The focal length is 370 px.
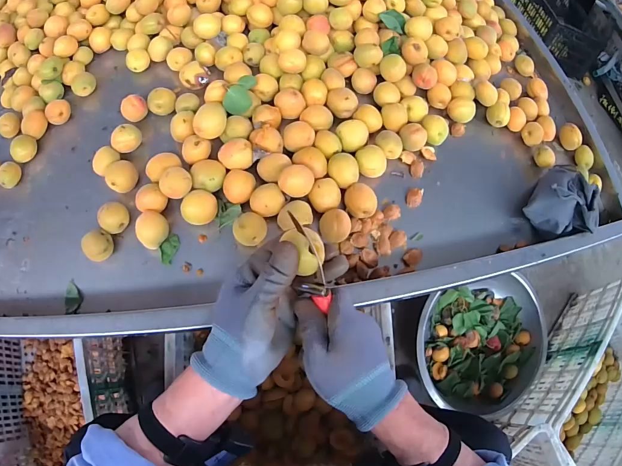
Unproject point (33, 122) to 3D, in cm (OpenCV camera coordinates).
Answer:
(-45.4, -18.4, 46.9)

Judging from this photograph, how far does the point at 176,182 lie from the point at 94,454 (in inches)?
13.10

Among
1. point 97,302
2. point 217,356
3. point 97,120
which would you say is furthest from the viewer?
point 97,120

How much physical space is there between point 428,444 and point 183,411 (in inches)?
8.73

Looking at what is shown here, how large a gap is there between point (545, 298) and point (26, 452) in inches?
59.54

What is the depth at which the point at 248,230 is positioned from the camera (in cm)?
44.2

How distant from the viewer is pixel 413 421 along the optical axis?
29.6 centimetres

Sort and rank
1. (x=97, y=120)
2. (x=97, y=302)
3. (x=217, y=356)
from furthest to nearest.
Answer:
(x=97, y=120), (x=97, y=302), (x=217, y=356)

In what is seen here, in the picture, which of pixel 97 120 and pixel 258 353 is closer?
pixel 258 353

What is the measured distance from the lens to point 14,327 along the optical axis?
13.50 inches

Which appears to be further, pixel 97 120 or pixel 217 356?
pixel 97 120

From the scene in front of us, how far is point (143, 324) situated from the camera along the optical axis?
373mm

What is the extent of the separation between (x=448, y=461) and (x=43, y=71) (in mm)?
808

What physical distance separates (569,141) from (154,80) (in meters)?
0.794

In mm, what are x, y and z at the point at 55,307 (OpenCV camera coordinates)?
(-343, 106, 411)

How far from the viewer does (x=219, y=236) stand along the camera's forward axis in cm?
46.6

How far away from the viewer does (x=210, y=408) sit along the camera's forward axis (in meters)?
0.287

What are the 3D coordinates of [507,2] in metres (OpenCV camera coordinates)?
(0.519, -0.568, 0.709)

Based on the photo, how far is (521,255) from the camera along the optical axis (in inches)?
18.01

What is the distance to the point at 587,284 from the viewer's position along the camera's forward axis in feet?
3.179

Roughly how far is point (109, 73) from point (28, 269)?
373 mm

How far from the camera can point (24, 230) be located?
43.9cm

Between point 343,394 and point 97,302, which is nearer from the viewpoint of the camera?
point 343,394
